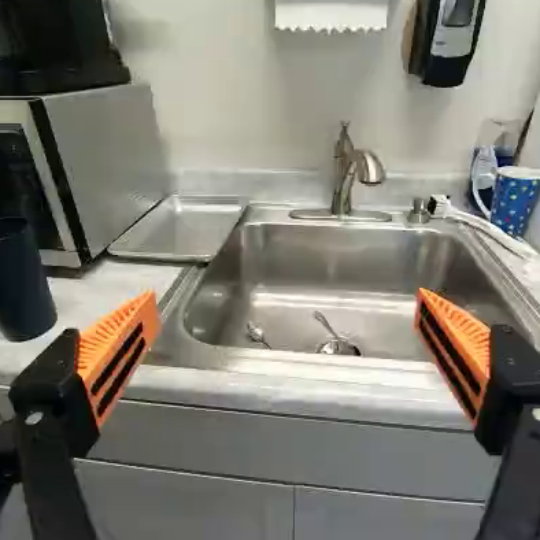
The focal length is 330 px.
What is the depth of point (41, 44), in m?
0.57
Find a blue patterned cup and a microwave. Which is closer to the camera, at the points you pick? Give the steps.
Blue patterned cup: pixel (520, 184), depth ≈ 66.8 cm
Microwave: pixel (71, 162), depth ≈ 54.6 cm
Depths: 54.6 < 66.8
Closer to the camera: microwave
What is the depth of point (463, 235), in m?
0.74
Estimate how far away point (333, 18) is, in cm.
57.7
